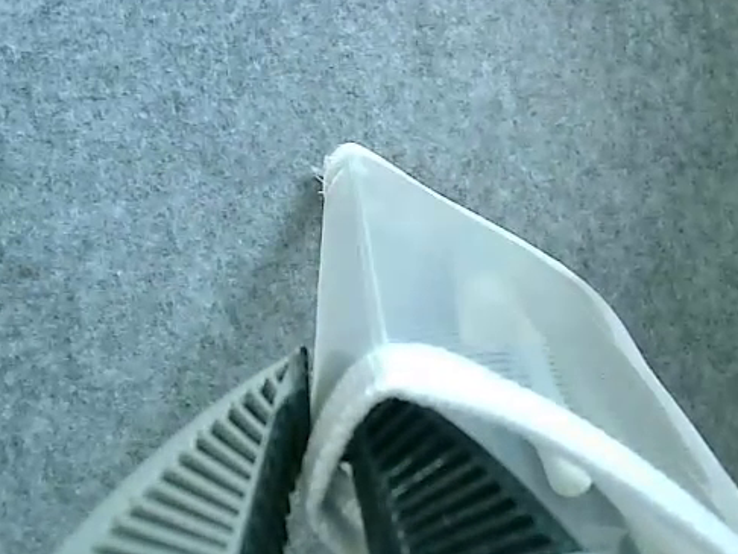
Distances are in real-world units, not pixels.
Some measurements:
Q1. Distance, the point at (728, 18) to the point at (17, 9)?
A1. 30.2 centimetres

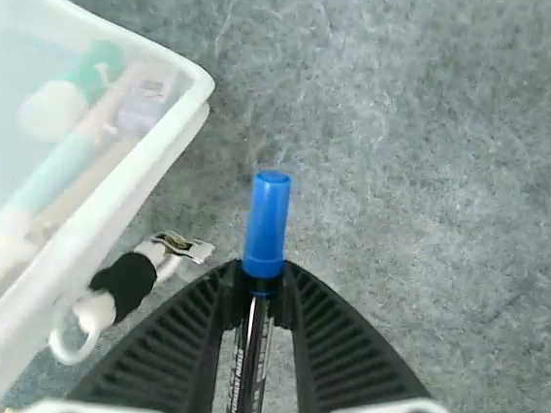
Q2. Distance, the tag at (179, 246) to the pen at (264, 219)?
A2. 15.1 centimetres

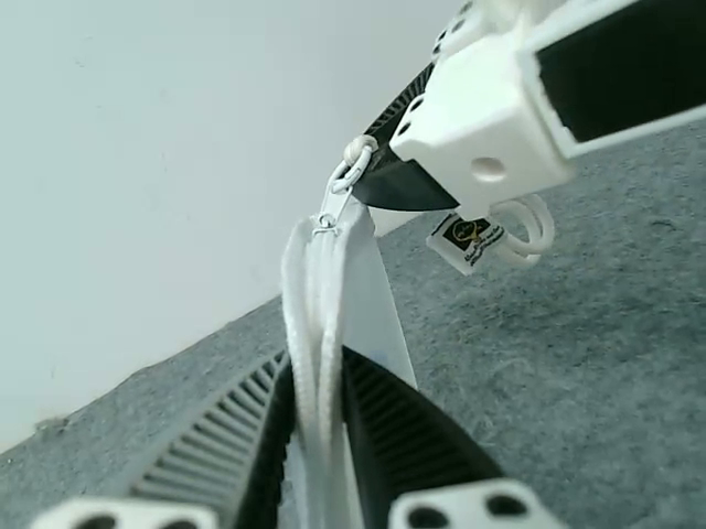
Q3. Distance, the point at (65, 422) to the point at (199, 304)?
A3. 17.2 centimetres

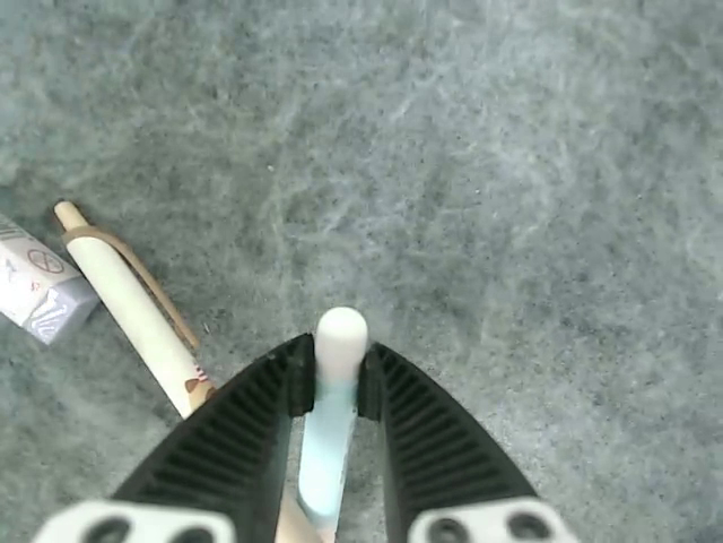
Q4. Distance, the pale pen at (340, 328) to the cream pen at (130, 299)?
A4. 6.0 centimetres

